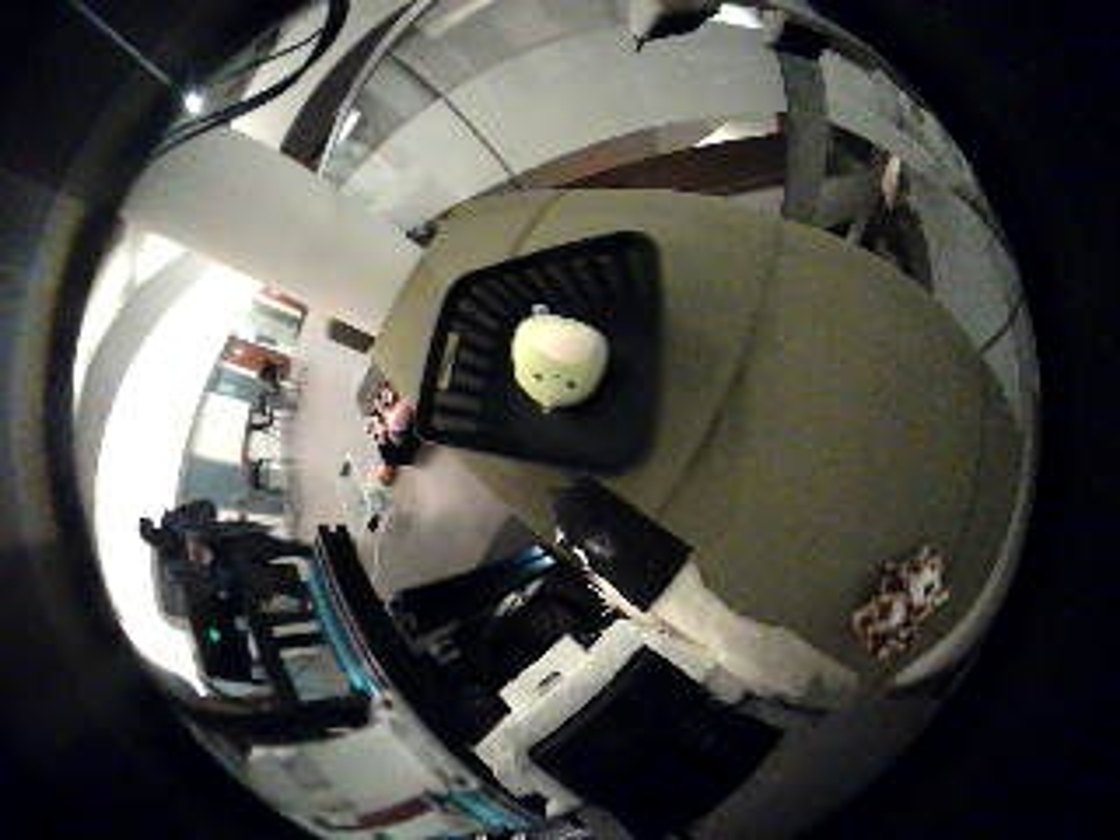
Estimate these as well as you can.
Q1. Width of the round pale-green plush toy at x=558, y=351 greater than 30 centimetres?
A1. no

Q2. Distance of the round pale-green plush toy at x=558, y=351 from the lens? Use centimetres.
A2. around 33.4 centimetres

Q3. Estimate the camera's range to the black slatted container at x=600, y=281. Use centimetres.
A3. around 38.9 centimetres

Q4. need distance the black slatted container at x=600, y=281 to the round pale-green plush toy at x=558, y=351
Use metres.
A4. around 0.156 metres

